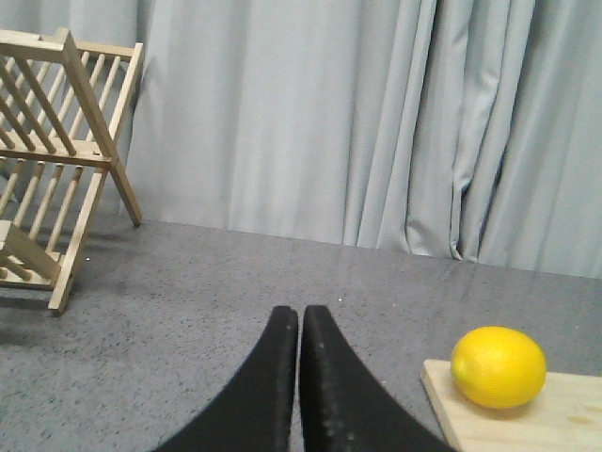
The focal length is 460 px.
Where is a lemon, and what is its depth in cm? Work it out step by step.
Location: (498, 365)
Opposite edges: (451, 368), (546, 368)
Apparent size = 546 - 451 = 95 px
Physical size ~ 7.7 cm
Depth = focal length * physical size / apparent size = 460 * 7.7 / 95 = 37.3 cm
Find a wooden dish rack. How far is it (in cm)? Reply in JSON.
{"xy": [56, 169], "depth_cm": 56.1}
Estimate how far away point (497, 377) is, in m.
0.377
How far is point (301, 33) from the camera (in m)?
0.702
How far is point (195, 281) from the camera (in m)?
0.594
